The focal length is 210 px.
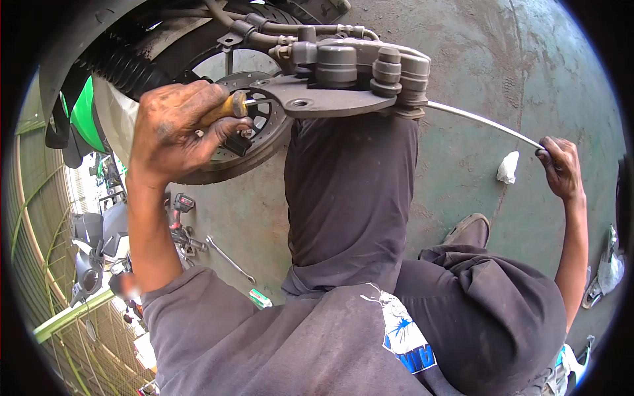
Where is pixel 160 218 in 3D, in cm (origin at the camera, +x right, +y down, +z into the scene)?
(-18.2, 1.6, 18.2)

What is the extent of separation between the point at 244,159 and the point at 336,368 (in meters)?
0.491

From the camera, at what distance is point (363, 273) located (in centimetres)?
29.3

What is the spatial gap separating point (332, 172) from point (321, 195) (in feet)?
0.107

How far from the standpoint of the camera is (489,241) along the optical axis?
388 millimetres

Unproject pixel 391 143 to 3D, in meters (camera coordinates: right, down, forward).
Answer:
(0.075, -0.063, 0.199)

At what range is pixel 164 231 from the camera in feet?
0.645

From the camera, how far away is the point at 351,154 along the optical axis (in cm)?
20.6

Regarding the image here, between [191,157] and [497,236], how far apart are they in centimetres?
63.0

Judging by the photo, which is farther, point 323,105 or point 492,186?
point 492,186

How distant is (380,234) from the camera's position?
249mm

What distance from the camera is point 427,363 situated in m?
0.139

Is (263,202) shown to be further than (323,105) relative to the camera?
Yes

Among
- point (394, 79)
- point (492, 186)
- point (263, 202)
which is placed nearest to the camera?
point (394, 79)

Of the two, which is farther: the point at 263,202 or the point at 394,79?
the point at 263,202

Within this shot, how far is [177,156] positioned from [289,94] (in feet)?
0.356

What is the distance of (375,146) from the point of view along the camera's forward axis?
0.200 m

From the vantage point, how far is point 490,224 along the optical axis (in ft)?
1.246

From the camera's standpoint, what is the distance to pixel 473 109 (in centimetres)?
33.2

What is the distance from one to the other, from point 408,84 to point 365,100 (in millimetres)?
39

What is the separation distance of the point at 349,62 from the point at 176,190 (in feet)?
4.554

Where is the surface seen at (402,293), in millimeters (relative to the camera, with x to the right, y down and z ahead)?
(124, 133, 267)

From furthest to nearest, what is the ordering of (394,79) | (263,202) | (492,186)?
1. (263,202)
2. (492,186)
3. (394,79)
